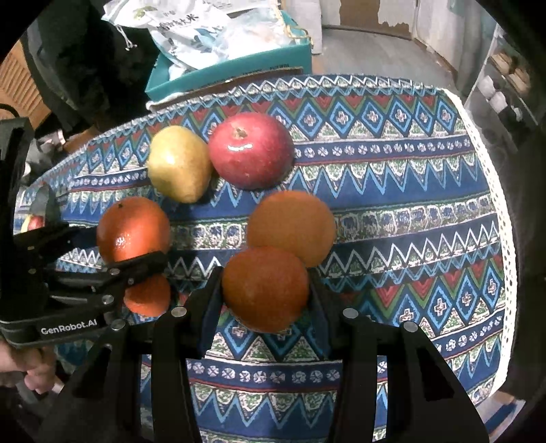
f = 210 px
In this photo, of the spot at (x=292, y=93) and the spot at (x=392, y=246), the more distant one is the spot at (x=292, y=93).
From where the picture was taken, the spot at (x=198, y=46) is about 13.1 inches away.
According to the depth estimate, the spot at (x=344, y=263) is 6.5 inches from the camera.
